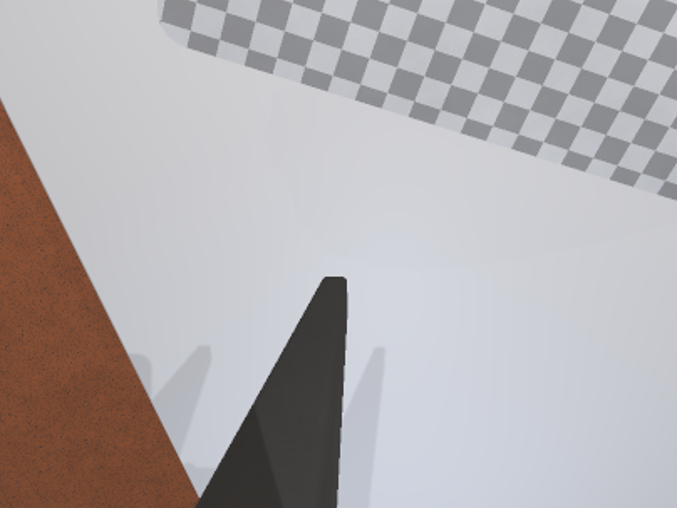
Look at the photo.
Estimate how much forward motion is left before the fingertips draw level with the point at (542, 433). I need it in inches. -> The point at (542, 433) is 9.4 in ahead.
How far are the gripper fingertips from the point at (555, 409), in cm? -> My estimate: 38.2 cm.
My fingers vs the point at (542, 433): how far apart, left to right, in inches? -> Should be 3.3 in to the right.
